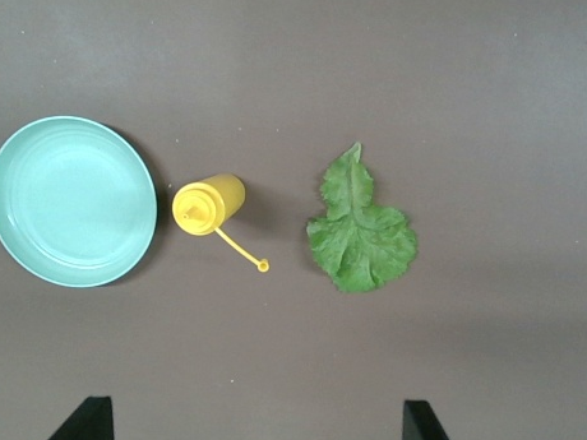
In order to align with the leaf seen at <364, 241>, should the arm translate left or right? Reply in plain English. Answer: Looks like right.
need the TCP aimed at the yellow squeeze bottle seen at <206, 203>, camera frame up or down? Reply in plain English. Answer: Head up to aim at the yellow squeeze bottle seen at <206, 203>.
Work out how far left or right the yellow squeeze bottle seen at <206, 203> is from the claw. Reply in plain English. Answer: My estimate is 6.4 centimetres to the left.
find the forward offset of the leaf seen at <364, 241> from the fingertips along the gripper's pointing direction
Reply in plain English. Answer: Roughly 40.8 centimetres.
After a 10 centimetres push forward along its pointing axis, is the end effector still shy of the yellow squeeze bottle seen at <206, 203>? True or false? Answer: true
